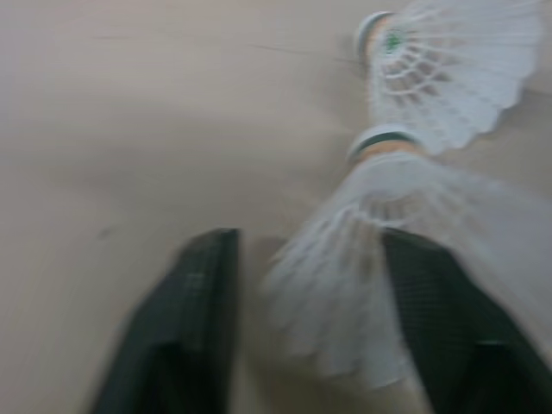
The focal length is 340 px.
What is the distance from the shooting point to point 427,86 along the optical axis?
0.157 m

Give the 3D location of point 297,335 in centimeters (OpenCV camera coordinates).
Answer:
(0.6, 3.6, 9.5)

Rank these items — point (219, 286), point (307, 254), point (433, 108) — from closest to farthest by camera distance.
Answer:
1. point (219, 286)
2. point (307, 254)
3. point (433, 108)

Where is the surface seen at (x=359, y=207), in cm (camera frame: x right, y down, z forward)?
(2.8, 0.0, 11.3)

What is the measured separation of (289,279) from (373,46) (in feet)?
0.398

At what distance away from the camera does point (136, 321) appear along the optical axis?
0.202 feet

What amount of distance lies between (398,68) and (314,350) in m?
0.135

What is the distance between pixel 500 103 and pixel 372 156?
7.6cm

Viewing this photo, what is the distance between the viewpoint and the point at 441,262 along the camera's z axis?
74 mm

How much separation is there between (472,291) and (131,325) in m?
0.067

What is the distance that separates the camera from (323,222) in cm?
11.4

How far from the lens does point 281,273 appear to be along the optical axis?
10.5 cm

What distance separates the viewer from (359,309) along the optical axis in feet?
0.314

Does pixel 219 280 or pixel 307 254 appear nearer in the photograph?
pixel 219 280

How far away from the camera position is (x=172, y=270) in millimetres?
71

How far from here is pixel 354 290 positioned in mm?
98

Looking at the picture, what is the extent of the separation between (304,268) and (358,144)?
0.163 ft

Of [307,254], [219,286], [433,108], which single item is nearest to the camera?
[219,286]

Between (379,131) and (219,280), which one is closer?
(219,280)

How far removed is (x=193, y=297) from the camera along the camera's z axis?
6.3 cm

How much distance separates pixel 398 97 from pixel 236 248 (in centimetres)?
11.0

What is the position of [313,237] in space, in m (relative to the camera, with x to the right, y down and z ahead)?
(0.012, 0.010, 0.110)
